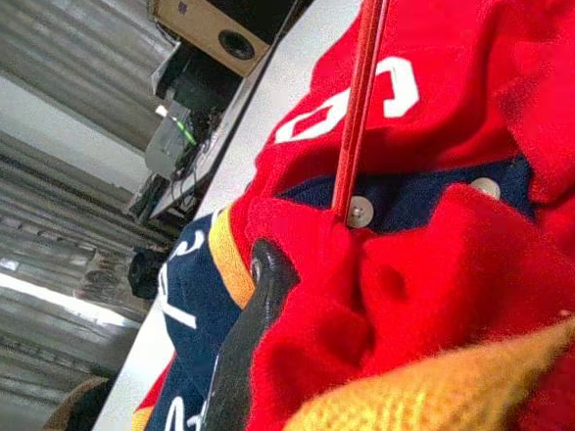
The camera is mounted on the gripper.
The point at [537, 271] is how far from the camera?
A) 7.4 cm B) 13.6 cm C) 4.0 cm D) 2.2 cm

A

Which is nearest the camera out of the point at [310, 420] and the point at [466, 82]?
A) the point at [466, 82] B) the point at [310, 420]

B

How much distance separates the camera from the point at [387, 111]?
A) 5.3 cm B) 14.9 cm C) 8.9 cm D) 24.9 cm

B

